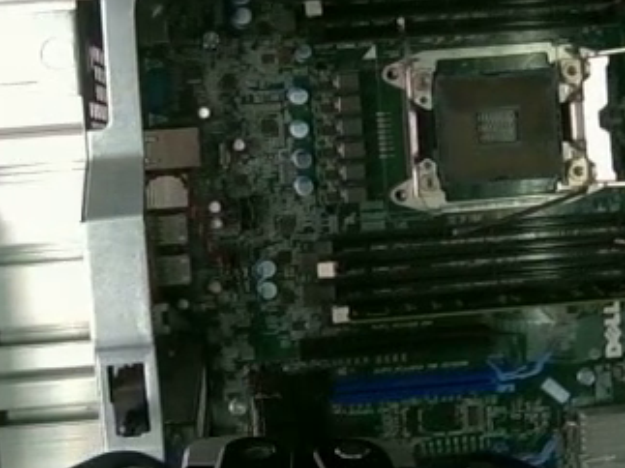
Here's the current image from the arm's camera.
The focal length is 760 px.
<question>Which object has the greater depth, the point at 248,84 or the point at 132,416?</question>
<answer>the point at 248,84</answer>
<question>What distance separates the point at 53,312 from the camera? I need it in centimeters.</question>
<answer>36.6 cm</answer>
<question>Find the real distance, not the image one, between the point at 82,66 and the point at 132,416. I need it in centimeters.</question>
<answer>9.7 cm</answer>
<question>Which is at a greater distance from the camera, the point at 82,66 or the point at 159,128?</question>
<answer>the point at 159,128</answer>
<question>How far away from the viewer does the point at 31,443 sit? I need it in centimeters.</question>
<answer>37.2 cm</answer>
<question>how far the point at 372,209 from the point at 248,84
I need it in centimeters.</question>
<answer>8.1 cm</answer>
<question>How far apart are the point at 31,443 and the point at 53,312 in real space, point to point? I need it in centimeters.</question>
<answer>6.6 cm</answer>
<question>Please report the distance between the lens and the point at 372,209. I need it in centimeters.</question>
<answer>35.7 cm</answer>
